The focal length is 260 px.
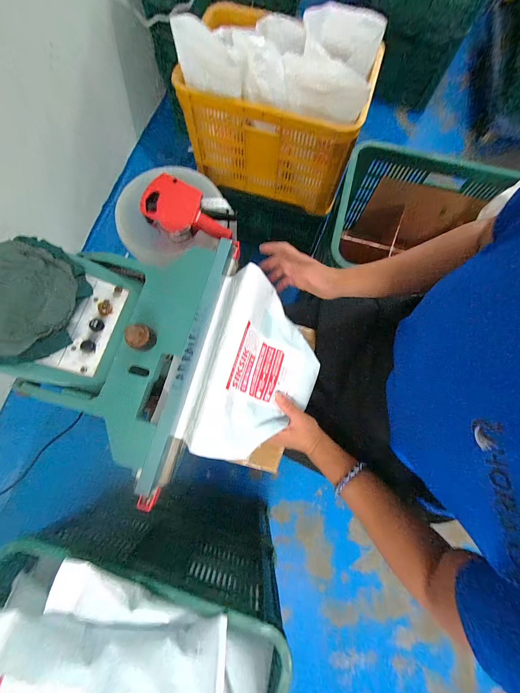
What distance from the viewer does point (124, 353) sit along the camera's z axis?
34.5cm

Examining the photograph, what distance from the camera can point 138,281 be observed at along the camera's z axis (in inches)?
15.72

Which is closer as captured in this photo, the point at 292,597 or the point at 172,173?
the point at 172,173

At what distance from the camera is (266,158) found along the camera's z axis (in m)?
0.792

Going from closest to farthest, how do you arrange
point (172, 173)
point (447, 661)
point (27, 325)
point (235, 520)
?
point (27, 325)
point (172, 173)
point (235, 520)
point (447, 661)

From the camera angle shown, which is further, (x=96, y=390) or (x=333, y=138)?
(x=333, y=138)

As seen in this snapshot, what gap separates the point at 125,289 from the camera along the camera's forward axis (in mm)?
382

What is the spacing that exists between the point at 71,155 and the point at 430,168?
1.484 metres

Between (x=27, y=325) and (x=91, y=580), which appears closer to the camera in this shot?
(x=27, y=325)

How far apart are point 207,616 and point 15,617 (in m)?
0.285

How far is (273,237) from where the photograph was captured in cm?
105.2

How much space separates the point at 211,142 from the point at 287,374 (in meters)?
0.781

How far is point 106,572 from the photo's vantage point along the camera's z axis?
412mm

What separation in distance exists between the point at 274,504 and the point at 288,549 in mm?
150

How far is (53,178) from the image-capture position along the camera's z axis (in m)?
1.285

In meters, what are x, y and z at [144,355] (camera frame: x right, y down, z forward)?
(-0.152, 0.013, 0.345)

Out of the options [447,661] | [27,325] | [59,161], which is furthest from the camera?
[59,161]

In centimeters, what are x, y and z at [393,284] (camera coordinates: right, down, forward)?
(20.3, -9.4, 39.6)

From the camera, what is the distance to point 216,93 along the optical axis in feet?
2.265

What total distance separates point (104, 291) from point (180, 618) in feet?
1.664

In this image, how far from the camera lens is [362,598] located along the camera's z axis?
3.008ft

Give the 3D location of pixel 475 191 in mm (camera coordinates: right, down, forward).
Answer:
(565, -406, 683)

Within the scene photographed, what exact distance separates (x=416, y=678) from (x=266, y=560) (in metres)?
0.853
